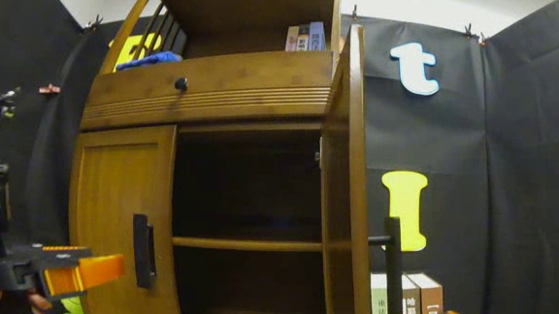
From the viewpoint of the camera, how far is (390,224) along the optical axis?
0.813 ft

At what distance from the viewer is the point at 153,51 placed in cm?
94.0

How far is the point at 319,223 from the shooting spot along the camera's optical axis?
2.660 feet

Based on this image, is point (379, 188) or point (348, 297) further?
point (379, 188)

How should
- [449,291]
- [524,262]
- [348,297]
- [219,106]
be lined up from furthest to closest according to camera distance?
[449,291]
[524,262]
[219,106]
[348,297]

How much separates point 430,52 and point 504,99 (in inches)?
15.79

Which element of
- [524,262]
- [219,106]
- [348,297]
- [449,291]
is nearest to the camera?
[348,297]

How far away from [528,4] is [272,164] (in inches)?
93.45

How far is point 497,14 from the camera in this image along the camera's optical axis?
4.898 feet

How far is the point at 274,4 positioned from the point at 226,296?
3.359 feet

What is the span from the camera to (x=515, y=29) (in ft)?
2.996

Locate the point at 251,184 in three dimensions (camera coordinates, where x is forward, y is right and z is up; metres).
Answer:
(0.856, -0.078, -0.084)

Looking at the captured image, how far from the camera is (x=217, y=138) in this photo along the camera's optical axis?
621 millimetres

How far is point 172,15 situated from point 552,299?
1.657 m

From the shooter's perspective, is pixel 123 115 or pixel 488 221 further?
pixel 488 221

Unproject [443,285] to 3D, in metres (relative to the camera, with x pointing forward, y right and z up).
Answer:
(0.933, 0.568, -0.545)

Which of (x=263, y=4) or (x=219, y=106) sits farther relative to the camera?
(x=263, y=4)

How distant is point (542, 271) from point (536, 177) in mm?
367

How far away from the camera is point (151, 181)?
1.790 feet

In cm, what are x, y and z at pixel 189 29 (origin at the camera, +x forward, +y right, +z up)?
(106.6, -37.6, 53.1)

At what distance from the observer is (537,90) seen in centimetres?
78.7

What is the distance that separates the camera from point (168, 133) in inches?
22.15

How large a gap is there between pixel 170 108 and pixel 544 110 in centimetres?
109.2
